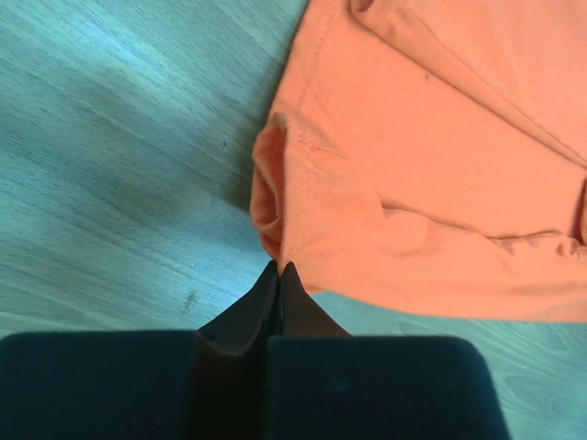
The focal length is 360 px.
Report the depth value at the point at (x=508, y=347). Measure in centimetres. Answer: It's about 38 centimetres away.
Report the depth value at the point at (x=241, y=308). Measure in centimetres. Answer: Around 9 centimetres.
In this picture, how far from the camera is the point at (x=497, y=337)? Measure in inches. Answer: Roughly 14 inches.
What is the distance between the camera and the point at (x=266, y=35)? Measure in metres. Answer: That's 0.17 metres.
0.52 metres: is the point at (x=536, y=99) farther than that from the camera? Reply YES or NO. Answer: NO
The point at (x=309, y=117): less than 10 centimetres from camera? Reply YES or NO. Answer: NO
